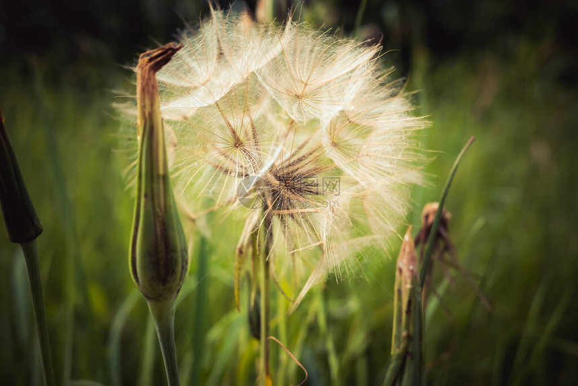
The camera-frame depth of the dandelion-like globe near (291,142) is 13.8 cm.
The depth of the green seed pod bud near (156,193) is 10.0 cm.
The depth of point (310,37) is 14.2 cm.
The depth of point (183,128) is 14.7 cm.
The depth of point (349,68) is 13.8 cm.
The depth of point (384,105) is 14.5 cm.
